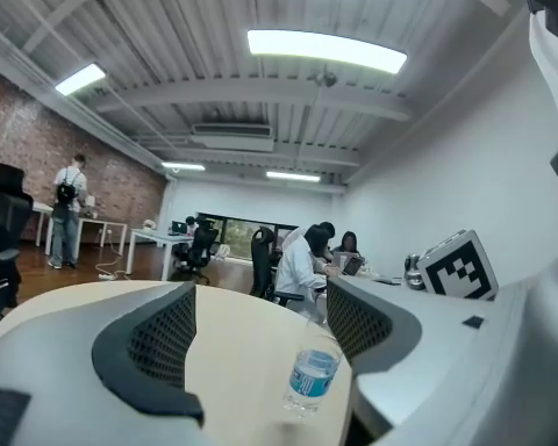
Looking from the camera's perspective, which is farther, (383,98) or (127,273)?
(127,273)

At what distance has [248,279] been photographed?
4056mm

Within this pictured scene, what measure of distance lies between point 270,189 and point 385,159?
3326mm

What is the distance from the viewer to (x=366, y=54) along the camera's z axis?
86.9 centimetres

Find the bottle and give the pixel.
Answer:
[312,373]

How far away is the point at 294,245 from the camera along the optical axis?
1547 mm

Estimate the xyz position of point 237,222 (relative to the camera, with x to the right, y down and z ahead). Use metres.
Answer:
(-1.364, -0.003, 5.744)

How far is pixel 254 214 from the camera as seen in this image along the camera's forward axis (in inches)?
210.63

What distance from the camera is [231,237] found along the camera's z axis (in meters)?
5.79

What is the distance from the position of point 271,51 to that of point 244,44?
82.8 cm

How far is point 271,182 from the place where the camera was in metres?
5.05

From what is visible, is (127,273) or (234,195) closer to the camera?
(127,273)

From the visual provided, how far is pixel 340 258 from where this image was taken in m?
2.00

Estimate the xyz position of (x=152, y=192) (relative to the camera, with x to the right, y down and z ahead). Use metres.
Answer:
(-4.175, -0.904, 4.930)

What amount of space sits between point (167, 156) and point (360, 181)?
572.0 cm

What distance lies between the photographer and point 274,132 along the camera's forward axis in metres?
3.34

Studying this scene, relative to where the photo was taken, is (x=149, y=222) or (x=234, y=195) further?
(x=234, y=195)

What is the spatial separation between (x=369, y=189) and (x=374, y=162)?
24.14 inches
